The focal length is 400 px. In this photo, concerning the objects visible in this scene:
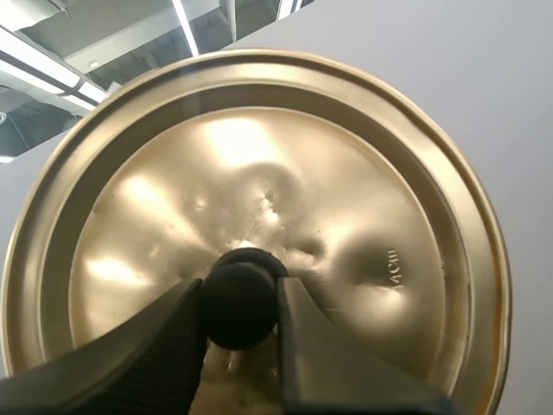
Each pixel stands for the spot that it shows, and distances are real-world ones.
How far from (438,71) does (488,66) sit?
0.053 m

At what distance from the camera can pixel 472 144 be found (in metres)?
0.392

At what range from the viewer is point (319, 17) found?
390 mm

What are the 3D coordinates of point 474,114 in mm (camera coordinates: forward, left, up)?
(399, -202, 94)

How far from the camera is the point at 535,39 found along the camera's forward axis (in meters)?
0.396

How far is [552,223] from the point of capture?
394 millimetres

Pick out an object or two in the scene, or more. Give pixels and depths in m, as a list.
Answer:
- knob (239, 297): 0.120 m

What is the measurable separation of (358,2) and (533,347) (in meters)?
0.382

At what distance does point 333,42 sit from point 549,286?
1.060ft

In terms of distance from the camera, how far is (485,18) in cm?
39.4

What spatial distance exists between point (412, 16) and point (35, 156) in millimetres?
390

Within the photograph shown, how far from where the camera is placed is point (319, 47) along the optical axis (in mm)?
387

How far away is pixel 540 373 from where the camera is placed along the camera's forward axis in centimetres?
38.7

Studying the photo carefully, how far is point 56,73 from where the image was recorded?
5.238ft

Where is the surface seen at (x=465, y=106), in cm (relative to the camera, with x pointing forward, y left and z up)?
(39.8, -19.2, 10.3)
